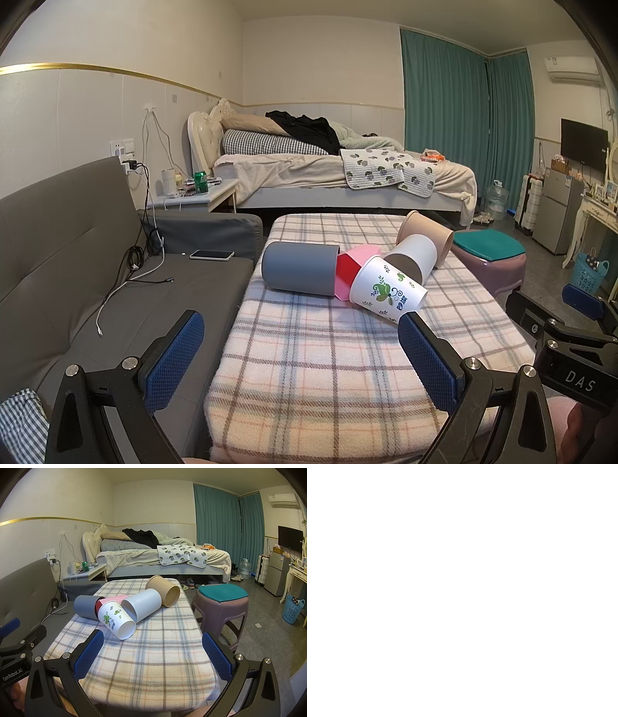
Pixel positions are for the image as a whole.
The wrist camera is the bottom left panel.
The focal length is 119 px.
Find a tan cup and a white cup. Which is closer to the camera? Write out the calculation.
Tan cup: pixel (164, 591), depth: about 34.2 cm
White cup: pixel (143, 605), depth: about 29.5 cm
Depths: 29.5 < 34.2
Closer to the camera: white cup
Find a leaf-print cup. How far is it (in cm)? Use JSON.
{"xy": [117, 620], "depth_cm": 24.0}
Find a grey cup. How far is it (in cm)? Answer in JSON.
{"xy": [85, 608], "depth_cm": 30.0}
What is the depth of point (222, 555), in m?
1.399
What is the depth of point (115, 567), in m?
1.511
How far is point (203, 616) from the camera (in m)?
0.543
